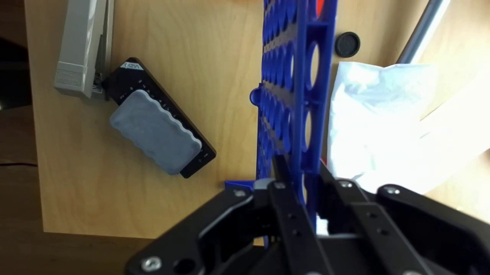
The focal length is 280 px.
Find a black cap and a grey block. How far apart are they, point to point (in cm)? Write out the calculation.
Black cap: pixel (348, 44), depth ≈ 34.7 cm
Grey block: pixel (157, 131), depth ≈ 33.5 cm
Difference in the image plane ≈ 25.6 cm
Depth difference = 34.7 − 33.5 = 1.2 cm
Distance = √(difference in the image plane² + depth difference²) = √(25.6² + 1.2²) = 25.6 cm
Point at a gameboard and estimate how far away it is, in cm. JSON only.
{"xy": [316, 91], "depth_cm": 12.7}
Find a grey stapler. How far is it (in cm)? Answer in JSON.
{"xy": [78, 48], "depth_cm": 30.1}
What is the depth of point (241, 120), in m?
0.38
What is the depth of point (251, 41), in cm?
35.8
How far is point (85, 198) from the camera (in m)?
0.40
